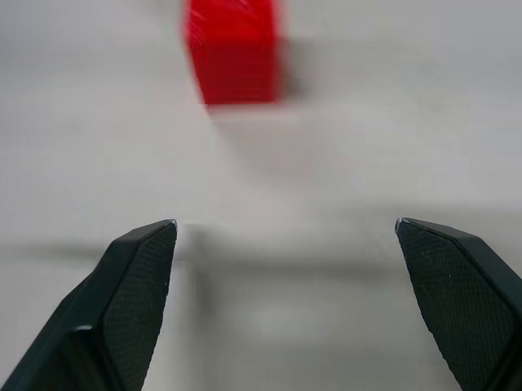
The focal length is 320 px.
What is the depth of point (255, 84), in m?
0.120
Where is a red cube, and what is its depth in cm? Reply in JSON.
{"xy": [231, 34], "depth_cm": 9.9}
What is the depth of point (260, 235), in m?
0.114
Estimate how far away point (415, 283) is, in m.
0.088
